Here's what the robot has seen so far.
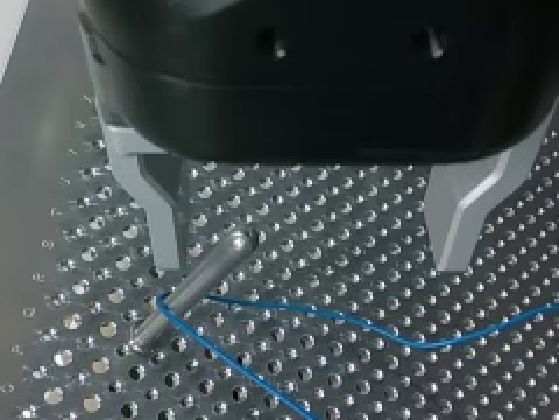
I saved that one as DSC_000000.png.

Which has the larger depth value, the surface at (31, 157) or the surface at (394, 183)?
The surface at (394, 183).
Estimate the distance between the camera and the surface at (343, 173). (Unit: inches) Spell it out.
Twenty inches.
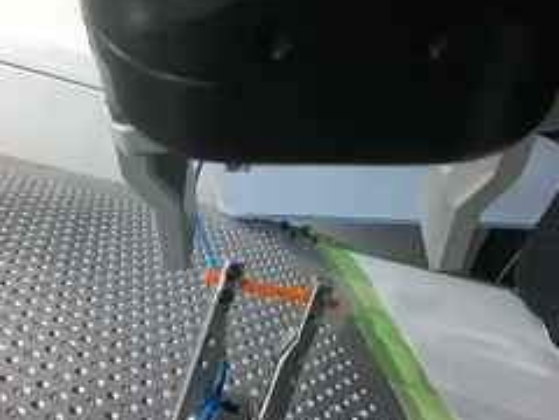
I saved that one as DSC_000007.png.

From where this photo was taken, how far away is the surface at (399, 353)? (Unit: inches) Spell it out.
Twenty-four inches.
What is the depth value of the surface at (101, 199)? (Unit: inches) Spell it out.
Twenty-nine inches.
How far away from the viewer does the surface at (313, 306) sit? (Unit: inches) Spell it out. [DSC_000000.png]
Eighteen inches.
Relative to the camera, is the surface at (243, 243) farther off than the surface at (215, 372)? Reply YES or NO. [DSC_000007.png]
YES.
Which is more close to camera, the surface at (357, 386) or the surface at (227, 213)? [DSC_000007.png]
The surface at (357, 386).
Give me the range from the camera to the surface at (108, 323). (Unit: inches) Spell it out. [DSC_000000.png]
Fifteen inches.
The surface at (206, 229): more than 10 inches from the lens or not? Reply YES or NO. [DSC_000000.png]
YES.
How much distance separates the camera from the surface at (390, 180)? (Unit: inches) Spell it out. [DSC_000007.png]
Thirty-seven inches.
